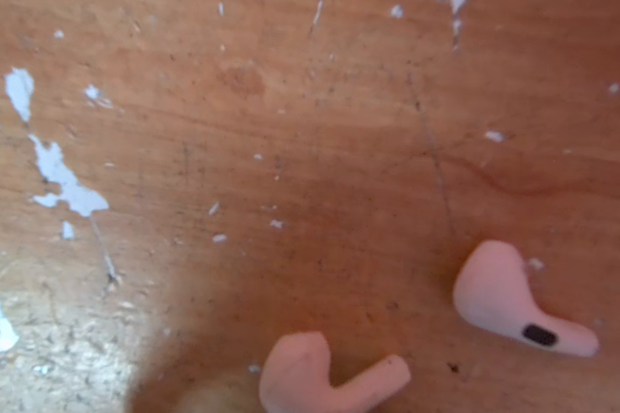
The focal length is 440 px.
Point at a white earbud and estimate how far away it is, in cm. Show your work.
Position in the image: (311, 408)
Endpoints: (262, 369), (380, 403)
Size in pixels = sqrt((380 - 262)^2 + (403 - 369)^2) = 123 px
True size: about 2.5 cm
Distance = focal length * true size / size in pixels = 440 * 2.5 / 123 = 8.9 cm
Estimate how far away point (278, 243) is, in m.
0.10
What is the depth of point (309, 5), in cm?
8.9
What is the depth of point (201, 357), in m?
0.10
